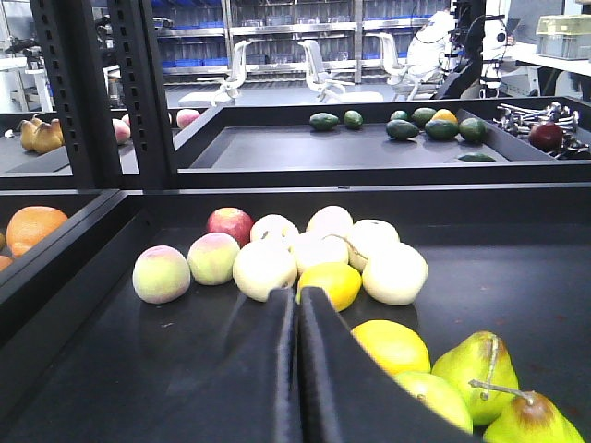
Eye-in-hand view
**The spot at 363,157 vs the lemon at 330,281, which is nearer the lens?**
the lemon at 330,281

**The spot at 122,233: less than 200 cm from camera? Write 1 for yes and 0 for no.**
1

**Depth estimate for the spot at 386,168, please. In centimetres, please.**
89.4 cm

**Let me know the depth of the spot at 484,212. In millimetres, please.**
800 mm

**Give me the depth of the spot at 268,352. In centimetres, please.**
8.4 cm

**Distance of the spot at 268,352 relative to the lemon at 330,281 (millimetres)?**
488 mm

